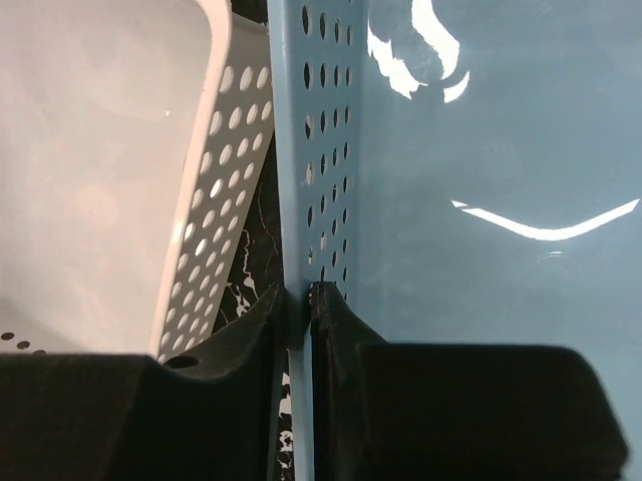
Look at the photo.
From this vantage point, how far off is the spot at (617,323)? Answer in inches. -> Estimated at 7.3 in.
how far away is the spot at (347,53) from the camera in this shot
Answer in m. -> The spot at (347,53) sits about 0.155 m away.
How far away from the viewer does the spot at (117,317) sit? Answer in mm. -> Somewhere near 285 mm.
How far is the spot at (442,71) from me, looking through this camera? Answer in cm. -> Around 16.9 cm.
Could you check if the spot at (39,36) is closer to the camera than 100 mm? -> no
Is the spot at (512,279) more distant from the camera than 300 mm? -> no
